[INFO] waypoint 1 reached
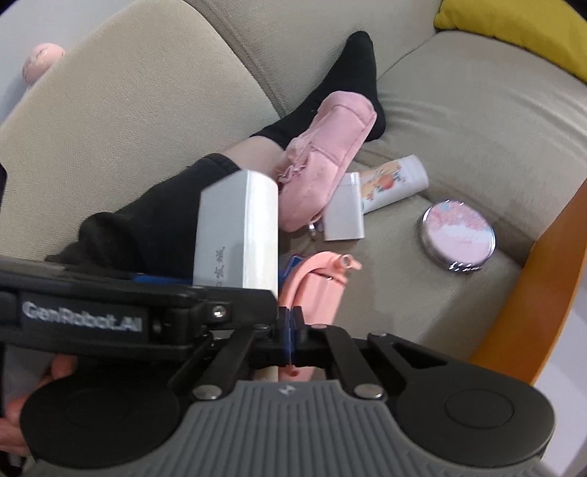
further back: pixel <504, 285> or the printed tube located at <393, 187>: The printed tube located at <393, 187>
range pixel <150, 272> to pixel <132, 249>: 1.0 inches
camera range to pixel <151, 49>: 8.6 inches
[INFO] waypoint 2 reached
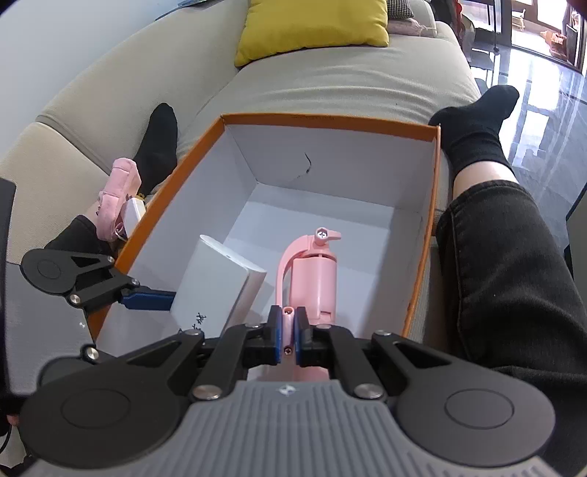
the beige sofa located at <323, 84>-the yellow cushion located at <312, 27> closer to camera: The beige sofa
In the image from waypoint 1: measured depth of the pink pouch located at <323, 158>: 7.0 inches
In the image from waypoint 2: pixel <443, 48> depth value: 18.1 inches
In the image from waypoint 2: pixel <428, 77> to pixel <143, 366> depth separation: 12.7 inches
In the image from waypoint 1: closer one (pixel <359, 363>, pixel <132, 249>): Pixel <359, 363>
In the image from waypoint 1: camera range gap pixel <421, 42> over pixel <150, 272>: 8.1 inches
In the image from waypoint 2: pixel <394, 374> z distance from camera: 2.6 inches
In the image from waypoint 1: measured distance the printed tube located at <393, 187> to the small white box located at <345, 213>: 2.3 inches
